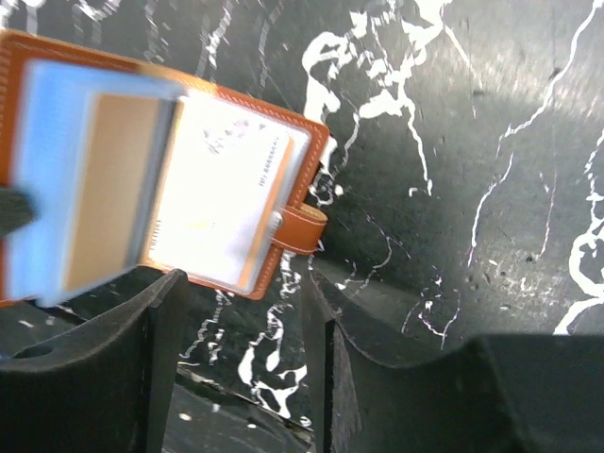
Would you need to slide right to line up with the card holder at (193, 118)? No
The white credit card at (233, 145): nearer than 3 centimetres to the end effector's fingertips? No
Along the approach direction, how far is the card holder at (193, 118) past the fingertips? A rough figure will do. 7 centimetres
